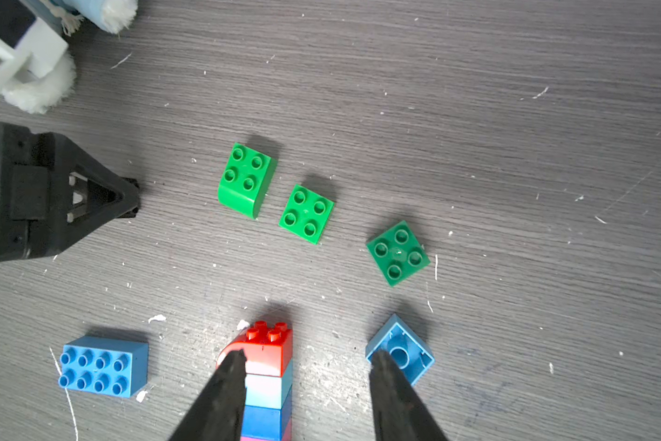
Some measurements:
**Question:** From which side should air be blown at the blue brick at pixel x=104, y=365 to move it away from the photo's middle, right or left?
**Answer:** Right

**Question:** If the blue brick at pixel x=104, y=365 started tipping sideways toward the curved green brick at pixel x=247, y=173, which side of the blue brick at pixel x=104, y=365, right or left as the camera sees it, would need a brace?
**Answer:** Right

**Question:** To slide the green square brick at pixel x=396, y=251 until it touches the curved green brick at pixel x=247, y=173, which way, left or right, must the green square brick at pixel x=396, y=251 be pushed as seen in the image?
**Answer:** Left

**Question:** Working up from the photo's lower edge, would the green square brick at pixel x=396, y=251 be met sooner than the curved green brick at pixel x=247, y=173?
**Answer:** Yes

